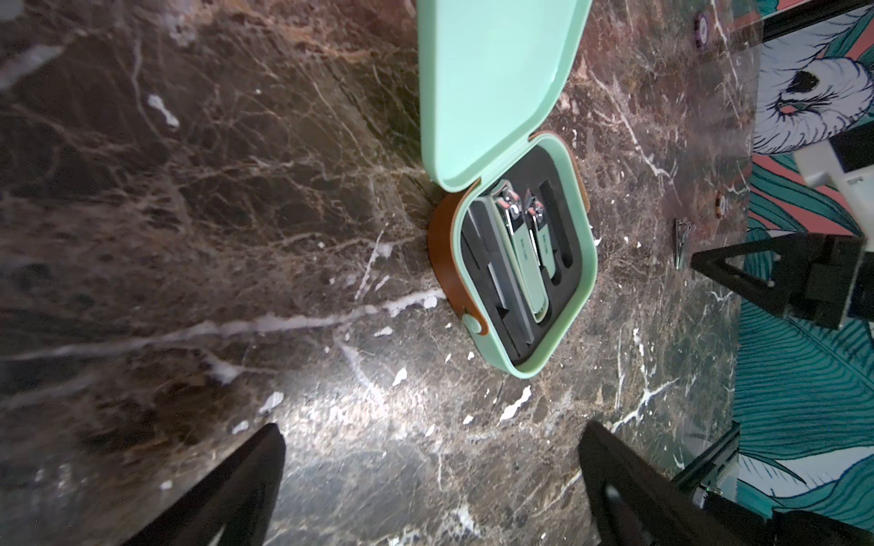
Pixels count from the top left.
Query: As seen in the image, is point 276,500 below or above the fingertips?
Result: below
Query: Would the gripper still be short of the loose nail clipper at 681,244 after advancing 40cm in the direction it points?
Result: no
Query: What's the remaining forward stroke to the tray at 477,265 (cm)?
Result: 7.0
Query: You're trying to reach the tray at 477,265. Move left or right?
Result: right
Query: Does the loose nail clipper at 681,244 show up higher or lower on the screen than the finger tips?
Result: higher
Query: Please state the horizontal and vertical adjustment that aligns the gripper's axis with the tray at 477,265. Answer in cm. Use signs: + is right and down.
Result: [2.3, -2.1]
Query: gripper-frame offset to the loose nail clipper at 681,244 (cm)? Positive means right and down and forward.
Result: [29.7, 5.4, 26.9]
